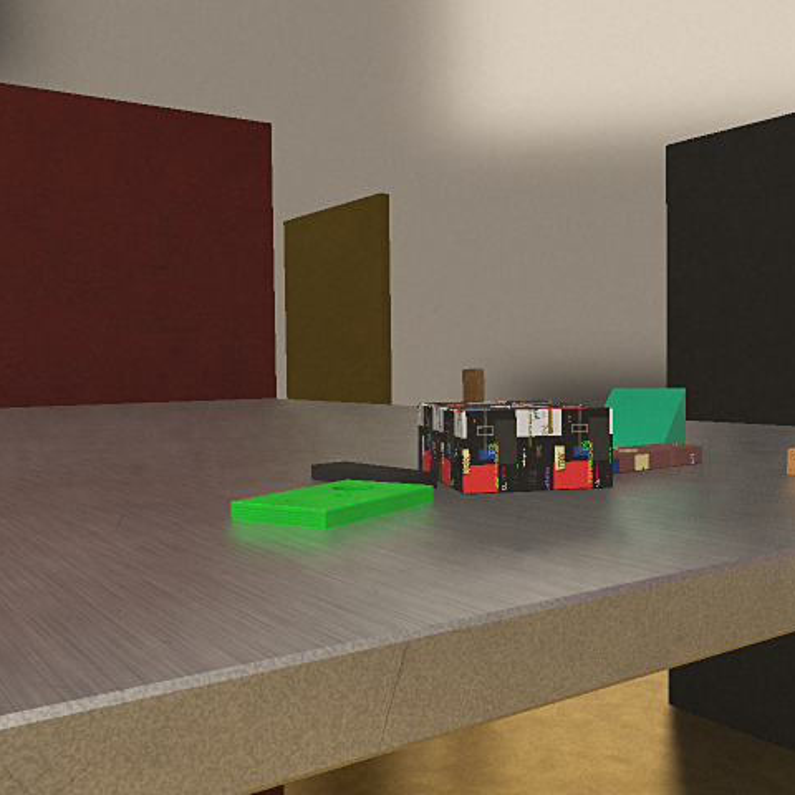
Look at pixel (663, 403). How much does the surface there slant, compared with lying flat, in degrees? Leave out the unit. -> 31
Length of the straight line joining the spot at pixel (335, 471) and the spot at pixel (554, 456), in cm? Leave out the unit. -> 12.7
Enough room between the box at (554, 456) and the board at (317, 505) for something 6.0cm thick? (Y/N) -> N
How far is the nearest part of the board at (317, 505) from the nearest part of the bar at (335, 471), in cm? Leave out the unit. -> 2.0
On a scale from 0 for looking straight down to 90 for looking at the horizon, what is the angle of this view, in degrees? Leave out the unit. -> 88
